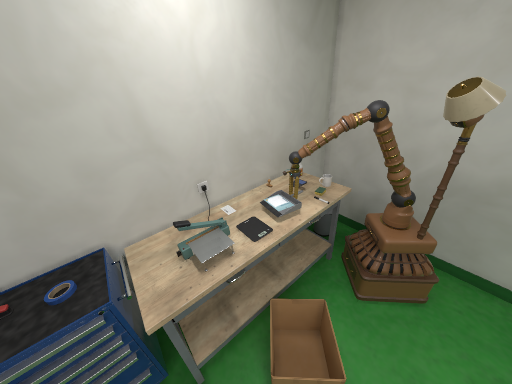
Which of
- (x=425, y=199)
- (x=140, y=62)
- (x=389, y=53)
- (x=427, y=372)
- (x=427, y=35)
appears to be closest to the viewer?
(x=140, y=62)

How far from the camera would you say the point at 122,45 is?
953mm

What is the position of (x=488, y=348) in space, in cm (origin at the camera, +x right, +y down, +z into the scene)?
(165.3, 111.3, 136.0)

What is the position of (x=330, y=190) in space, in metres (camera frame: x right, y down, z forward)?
(0.656, -0.013, 1.685)

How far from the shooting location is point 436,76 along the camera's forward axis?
1456 millimetres

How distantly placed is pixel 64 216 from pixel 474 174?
2792 mm

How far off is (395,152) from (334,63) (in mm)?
1313

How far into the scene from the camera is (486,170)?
1435mm

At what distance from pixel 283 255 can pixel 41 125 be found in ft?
6.211

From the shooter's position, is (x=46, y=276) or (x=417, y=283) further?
(x=417, y=283)

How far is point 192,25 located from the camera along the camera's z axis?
3.633ft

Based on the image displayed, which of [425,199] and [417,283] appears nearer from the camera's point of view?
[417,283]

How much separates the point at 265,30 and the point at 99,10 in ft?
3.302

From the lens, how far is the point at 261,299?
1555 mm

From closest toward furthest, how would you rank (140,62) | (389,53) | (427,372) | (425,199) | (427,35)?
(140,62) < (427,372) < (427,35) < (389,53) < (425,199)

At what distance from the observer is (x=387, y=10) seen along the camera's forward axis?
5.022 feet

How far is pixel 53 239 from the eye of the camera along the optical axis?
1038mm

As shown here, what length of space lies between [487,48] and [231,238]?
81.44 inches

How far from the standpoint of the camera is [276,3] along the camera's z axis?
4.526 feet

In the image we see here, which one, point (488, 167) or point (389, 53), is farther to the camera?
point (389, 53)

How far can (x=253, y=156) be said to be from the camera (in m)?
1.726

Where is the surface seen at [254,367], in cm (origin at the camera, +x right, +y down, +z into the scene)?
(-1.1, 126.4, 137.7)

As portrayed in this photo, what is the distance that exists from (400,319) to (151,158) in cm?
225.6
